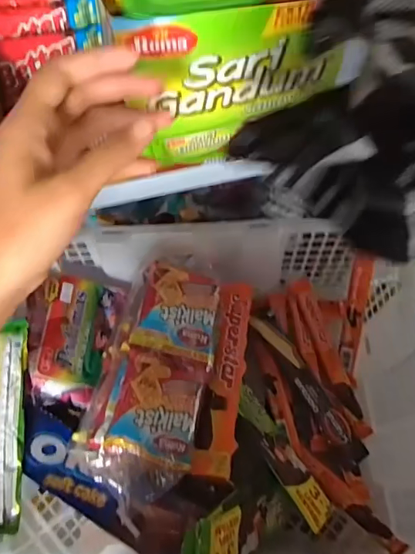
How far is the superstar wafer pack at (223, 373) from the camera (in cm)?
48.6
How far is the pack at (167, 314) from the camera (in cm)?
48.8
